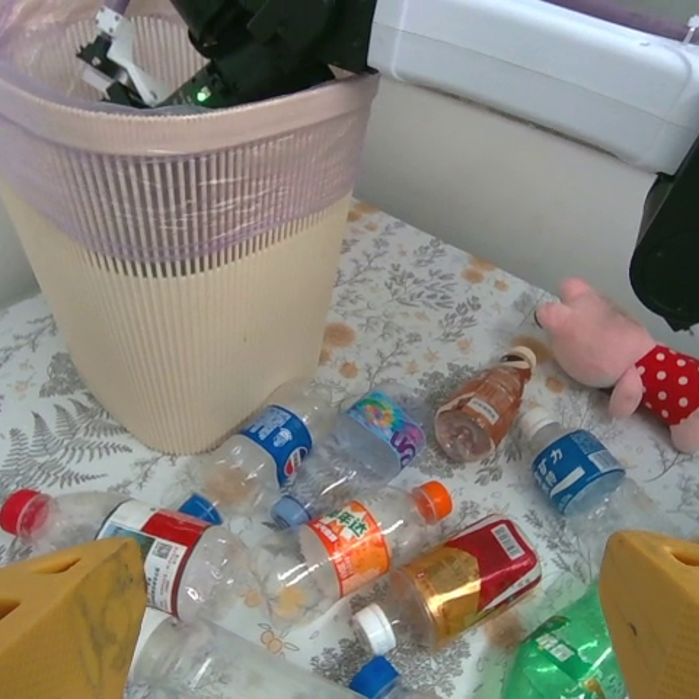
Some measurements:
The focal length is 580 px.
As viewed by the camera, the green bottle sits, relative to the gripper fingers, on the right.
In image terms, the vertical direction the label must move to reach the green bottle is down.
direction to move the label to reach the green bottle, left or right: right
